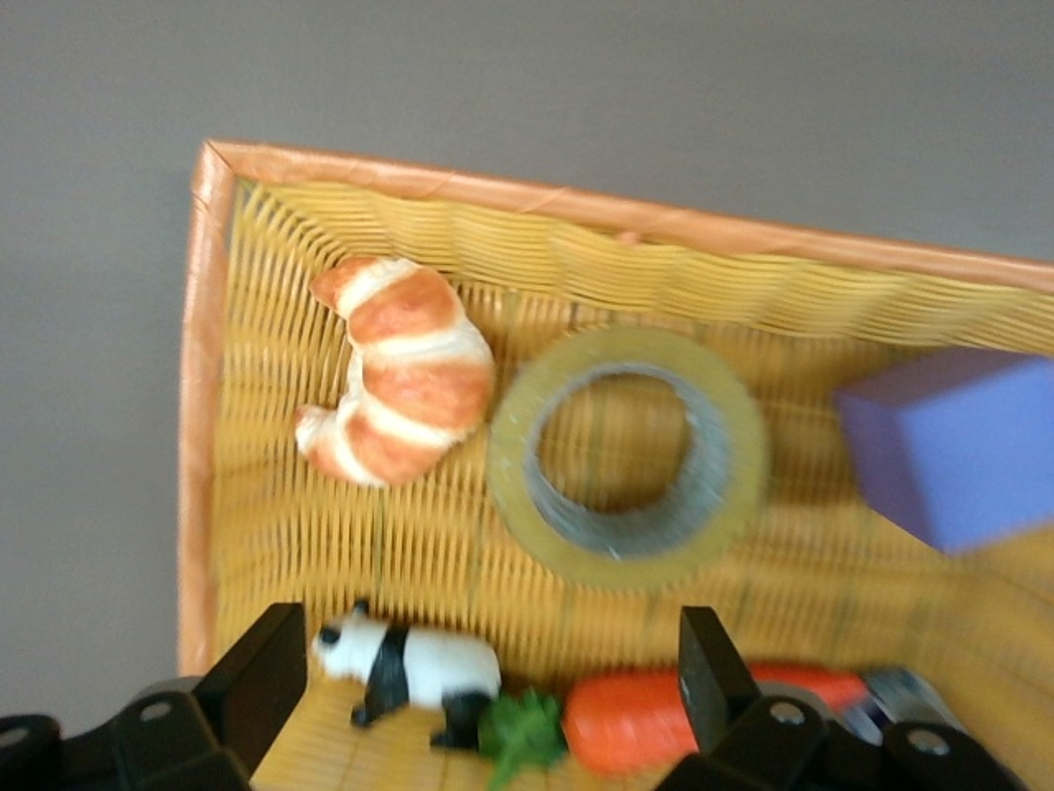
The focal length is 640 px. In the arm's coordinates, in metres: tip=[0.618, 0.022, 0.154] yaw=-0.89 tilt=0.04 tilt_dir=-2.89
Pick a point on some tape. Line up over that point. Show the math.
Tape: pixel (652, 544)
Where the gripper would land: (511, 525)
Error right in the image ≈ 0.059 m
Error up in the image ≈ -0.012 m
Image right, in the arm's axes = (cos(yaw), sin(yaw)) = (cos(-0.89), sin(-0.89)) = (0.629, -0.777)
Image up, in the arm's axes = (-sin(yaw), cos(yaw)) = (0.777, 0.629)
Move = error right × image right + error up × image up = 0.059 × (0.629, -0.777) + (-0.012) × (0.777, 0.629) = (0.028, -0.053) m
Target = tip + move = (0.618, 0.022) + (0.028, -0.053) = (0.646, -0.031) m
Distance to move = √(0.028² + (-0.053)²) = 0.060 m
Lined up already (within 0.02 m)? 0.060 ≥ 0.02, so no
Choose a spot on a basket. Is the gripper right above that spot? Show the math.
Basket: pixel (807, 312)
Where the gripper would land: (511, 525)
Error right in the image ≈ 0.127 m
Error up in the image ≈ 0.084 m
Image right, in the arm's axes = (cos(yaw), sin(yaw)) = (cos(-0.89), sin(-0.89)) = (0.629, -0.777)
Image up, in the arm's axes = (-sin(yaw), cos(yaw)) = (0.777, 0.629)
Move = error right × image right + error up × image up = 0.127 × (0.629, -0.777) + 0.084 × (0.777, 0.629) = (0.145, -0.046) m
Target = tip + move = (0.618, 0.022) + (0.145, -0.046) = (0.763, -0.024) m
Distance to move = √(0.145² + (-0.046)²) = 0.152 m
Lined up (within 0.02 m)? 0.152 ≥ 0.02, so no
